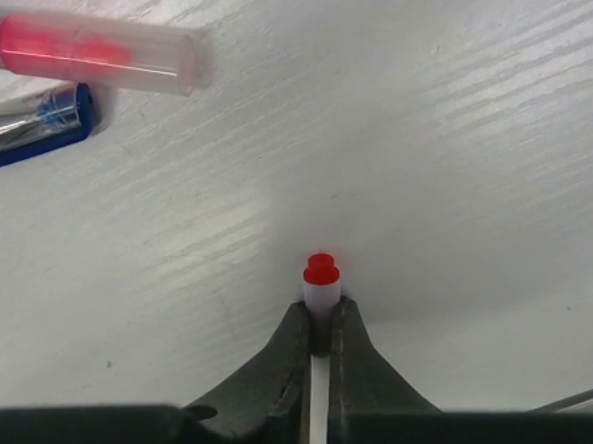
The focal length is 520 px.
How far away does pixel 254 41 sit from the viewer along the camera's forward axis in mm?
118

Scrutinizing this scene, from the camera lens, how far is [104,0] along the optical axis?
118 mm

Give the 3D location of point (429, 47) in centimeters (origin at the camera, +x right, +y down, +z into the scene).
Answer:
(3.0, -3.9, 11.5)

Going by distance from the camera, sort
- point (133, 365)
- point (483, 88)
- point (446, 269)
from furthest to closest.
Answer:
point (133, 365)
point (446, 269)
point (483, 88)

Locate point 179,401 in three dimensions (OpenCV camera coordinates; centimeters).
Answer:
(-3.7, 5.7, 16.7)

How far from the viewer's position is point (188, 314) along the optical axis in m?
0.152

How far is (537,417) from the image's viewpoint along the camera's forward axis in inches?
1.29

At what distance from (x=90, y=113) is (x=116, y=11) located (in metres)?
0.024

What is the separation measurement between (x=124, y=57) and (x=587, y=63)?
102 mm

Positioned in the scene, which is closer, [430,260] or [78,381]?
[430,260]

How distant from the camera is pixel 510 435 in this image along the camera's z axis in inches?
1.26

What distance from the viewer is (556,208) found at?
12.7 cm

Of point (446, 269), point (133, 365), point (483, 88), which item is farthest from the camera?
point (133, 365)

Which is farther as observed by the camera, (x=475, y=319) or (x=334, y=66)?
(x=475, y=319)

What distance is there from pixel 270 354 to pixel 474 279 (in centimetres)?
6.5

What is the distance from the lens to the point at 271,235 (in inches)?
5.45

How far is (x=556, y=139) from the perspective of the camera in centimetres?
12.0

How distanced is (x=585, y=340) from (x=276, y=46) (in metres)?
0.118

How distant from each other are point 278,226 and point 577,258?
0.080 metres

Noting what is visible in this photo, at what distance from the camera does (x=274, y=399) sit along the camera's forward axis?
81mm

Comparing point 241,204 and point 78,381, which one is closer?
point 241,204

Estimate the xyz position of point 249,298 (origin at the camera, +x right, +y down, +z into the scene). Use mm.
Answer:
(-13, 22, 148)

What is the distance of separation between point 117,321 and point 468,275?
0.333 feet
